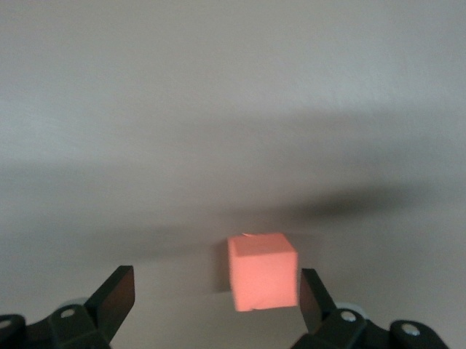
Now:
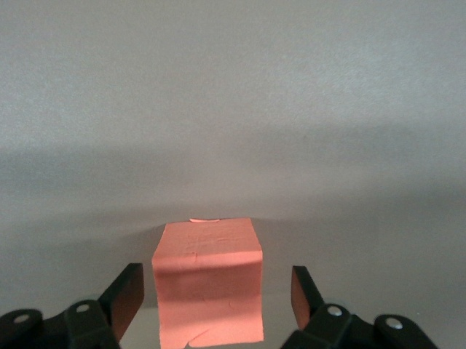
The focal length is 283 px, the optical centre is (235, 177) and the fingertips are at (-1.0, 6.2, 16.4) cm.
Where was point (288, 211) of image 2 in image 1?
[307, 228]
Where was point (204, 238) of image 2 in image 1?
[256, 245]
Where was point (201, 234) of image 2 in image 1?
[253, 242]
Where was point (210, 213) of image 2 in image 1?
[255, 229]
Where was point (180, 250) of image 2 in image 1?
[244, 251]
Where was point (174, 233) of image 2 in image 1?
[236, 242]
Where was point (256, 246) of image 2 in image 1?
[292, 249]
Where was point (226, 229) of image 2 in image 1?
[268, 239]
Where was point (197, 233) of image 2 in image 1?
[250, 241]
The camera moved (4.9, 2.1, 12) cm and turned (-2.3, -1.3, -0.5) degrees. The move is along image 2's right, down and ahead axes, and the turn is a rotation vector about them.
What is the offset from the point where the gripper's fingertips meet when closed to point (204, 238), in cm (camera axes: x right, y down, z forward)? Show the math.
In image 1: (256, 245)
Lens distortion: small
With the camera's turn undone = (256, 245) rotated by (2.3, 1.3, 0.5) degrees = (262, 233)
Disparity in x = 262 - 204 = 58 px
Pixels from centre = 262 - 235 = 27 px
Depth = (focal length * move right - pixels from centre * move ahead) / disparity = (283 * 4.9 - 27 * 12) / 58 = (1386.7 - 324) / 58 = 1062.7 / 58 = 18.3 cm
Right of the camera = (x - centre x) * depth / focal length = (204 - 235) * 18.3 / 283 = -2.0 cm
Down from the camera = (y - centre y) * depth / focal length = (238 - 177) * 18.3 / 283 = 3.9 cm
Offset = (right, down, depth) - fingertips = (-2.0, 3.9, 18.3) - (-1.0, 6.2, 16.4) = (-1.0, -2.3, 1.9) cm
Between the fingers? no
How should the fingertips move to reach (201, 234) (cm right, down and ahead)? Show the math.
In image 1: (253, 242)
Lens distortion: small
With the camera's turn undone = (253, 242) rotated by (2.3, 1.3, 0.5) degrees = (259, 230)
Disparity in x = 259 - 201 = 58 px
Pixels from centre = 259 - 235 = 24 px
Depth = (focal length * move right - pixels from centre * move ahead) / disparity = (283 * 4.9 - 24 * 12) / 58 = (1386.7 - 288) / 58 = 1098.7 / 58 = 18.9 cm
Right of the camera = (x - centre x) * depth / focal length = (201 - 235) * 18.9 / 283 = -2.3 cm
Down from the camera = (y - centre y) * depth / focal length = (234 - 177) * 18.9 / 283 = 3.8 cm
Offset = (right, down, depth) - fingertips = (-2.3, 3.8, 18.9) - (-1.0, 6.2, 16.4) = (-1.3, -2.4, 2.5) cm
Between the fingers? no
